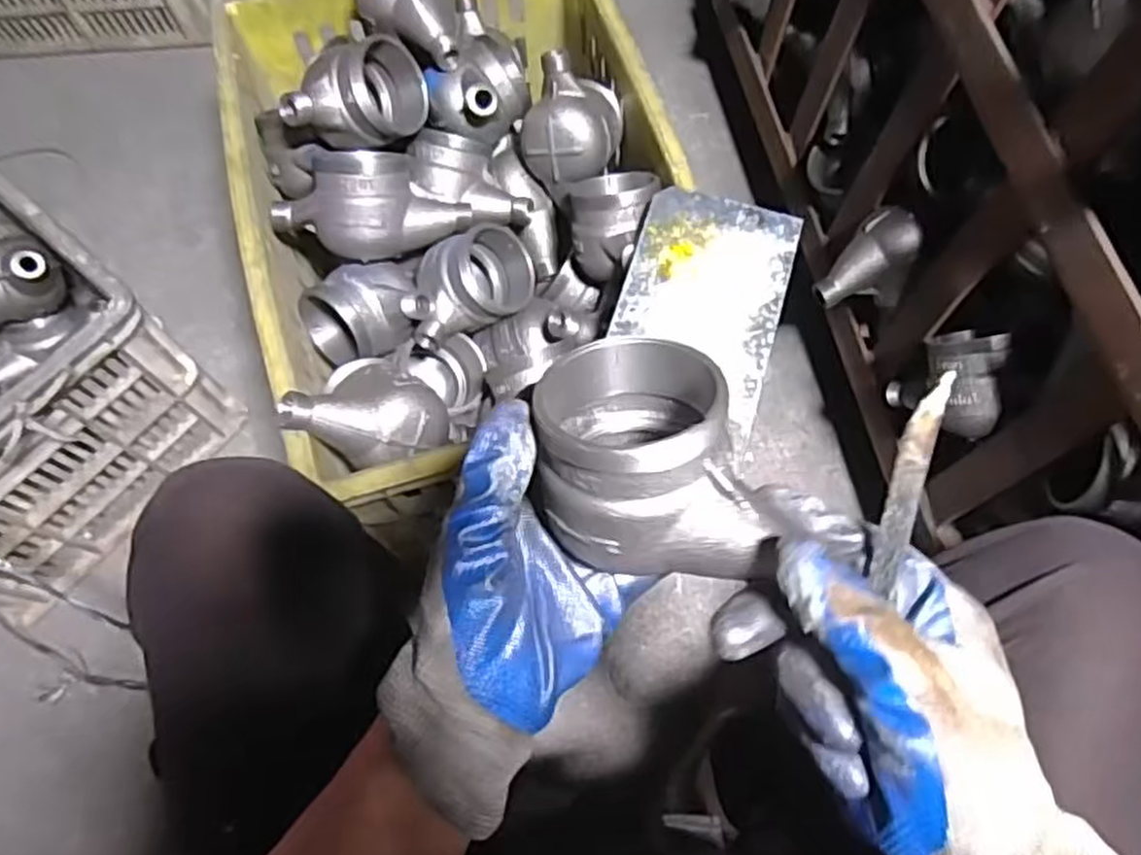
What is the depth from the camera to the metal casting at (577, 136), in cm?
71.4
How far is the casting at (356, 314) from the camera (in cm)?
68.3
